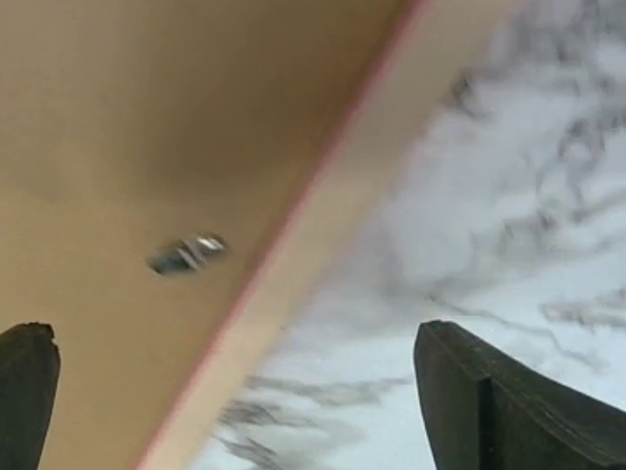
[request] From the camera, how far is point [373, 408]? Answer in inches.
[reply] approximately 9.4in
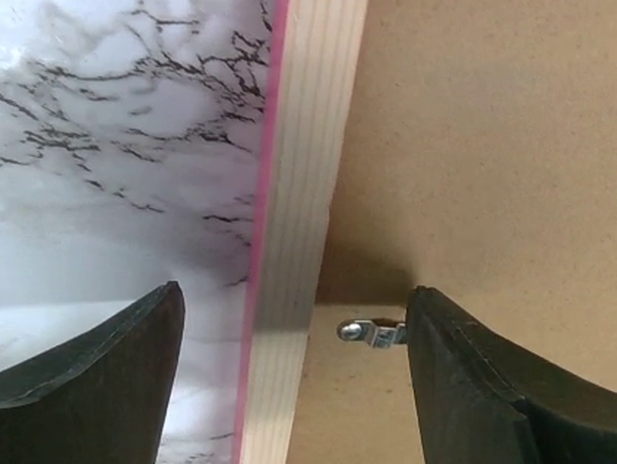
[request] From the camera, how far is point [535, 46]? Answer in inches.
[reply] approximately 5.0in
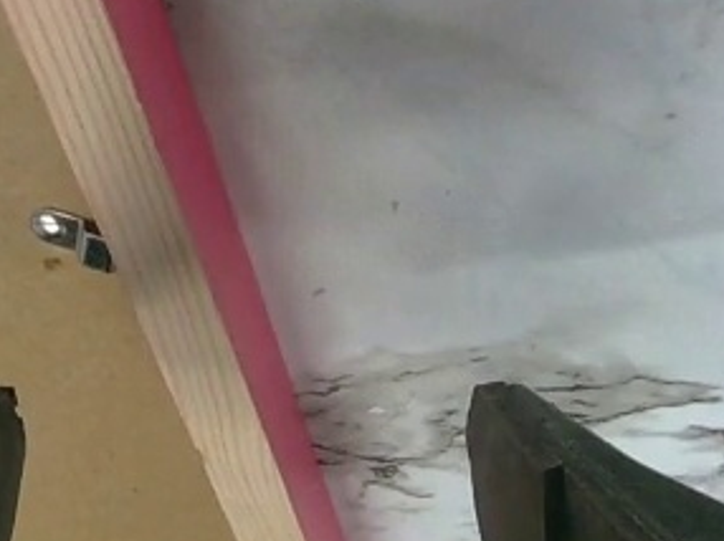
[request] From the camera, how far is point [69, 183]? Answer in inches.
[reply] approximately 6.4in
